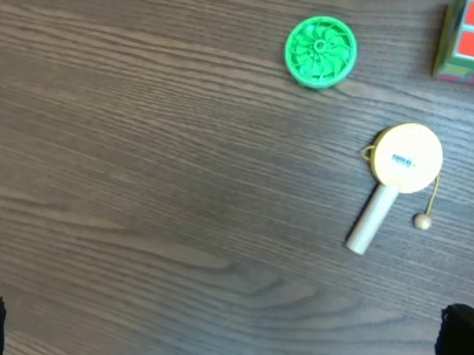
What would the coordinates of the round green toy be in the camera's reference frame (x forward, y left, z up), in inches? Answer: (12.7, -2.7, 3.1)
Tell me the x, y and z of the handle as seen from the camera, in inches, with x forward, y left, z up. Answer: (12.6, -4.2, -1.6)
